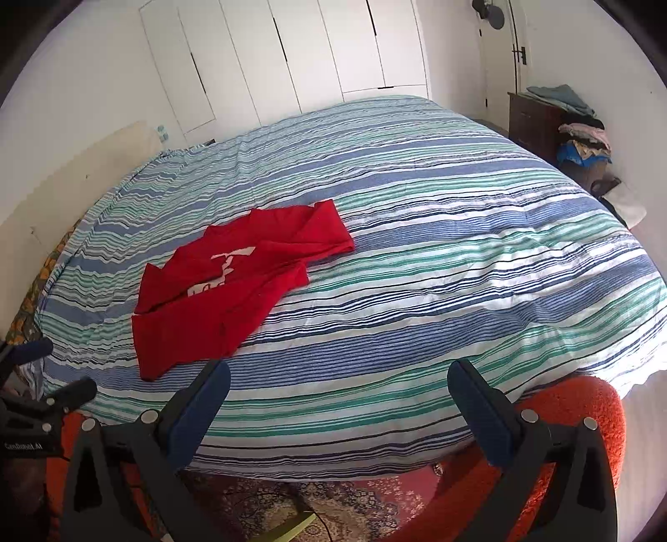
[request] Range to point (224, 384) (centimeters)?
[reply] Depth: 10.5 centimeters.
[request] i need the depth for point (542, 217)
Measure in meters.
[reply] Around 0.350 meters.
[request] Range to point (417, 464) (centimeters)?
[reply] Close to 19.7 centimeters.
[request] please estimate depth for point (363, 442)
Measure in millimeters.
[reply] Roughly 210 millimeters from the viewpoint.
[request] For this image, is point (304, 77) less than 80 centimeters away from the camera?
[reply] Nope
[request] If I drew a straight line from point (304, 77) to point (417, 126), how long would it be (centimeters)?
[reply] Around 152.0 centimeters, point to point.
